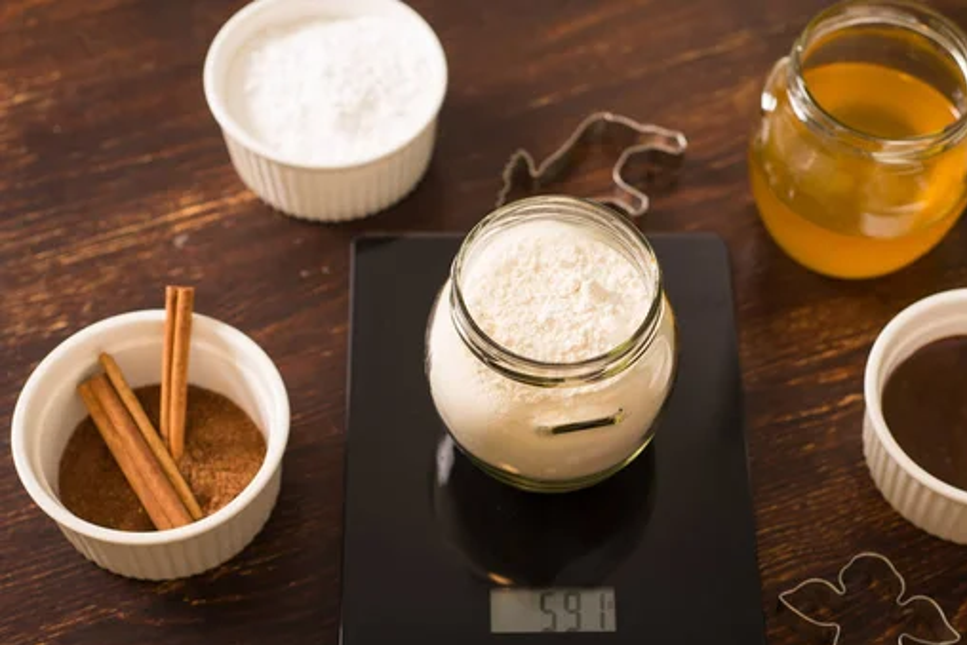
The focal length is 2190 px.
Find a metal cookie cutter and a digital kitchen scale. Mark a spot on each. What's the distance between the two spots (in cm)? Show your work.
Metal cookie cutter: pixel (598, 134), depth ≈ 89.2 cm
Digital kitchen scale: pixel (543, 547), depth ≈ 79.8 cm
Offset across the image ≈ 16.3 cm
Depth offset = 89.2 − 79.8 = 9.4 cm
Distance = √(offset across the image² + depth offset²) = √(16.3² + 9.4²) = 18.8 cm
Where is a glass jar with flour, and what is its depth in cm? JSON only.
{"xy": [552, 345], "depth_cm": 73.3}
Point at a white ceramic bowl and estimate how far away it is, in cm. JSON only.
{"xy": [141, 368], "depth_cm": 80.6}
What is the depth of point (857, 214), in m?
0.818
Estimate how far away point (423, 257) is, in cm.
84.9
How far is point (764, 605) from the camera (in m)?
0.801
